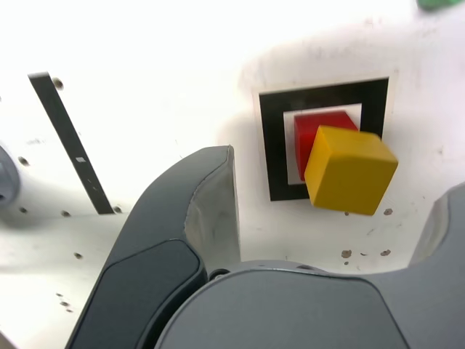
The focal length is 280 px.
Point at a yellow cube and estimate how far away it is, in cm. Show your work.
Pixel: (351, 167)
Endpoints: (307, 163), (391, 178)
Size in the image = √((391 − 307)² + (178 − 163)²) = 85 px
True size ≈ 5.4 cm
Distance from the camera = focal length × true size ÷ size in the image = 280 × 5.4 ÷ 85 = 17.8 cm
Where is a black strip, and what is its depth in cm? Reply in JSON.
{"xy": [41, 81], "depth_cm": 23.9}
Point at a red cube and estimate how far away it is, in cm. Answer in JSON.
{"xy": [307, 123], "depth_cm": 21.6}
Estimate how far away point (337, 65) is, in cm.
21.0
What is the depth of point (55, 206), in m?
0.312
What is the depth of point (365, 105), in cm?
22.2
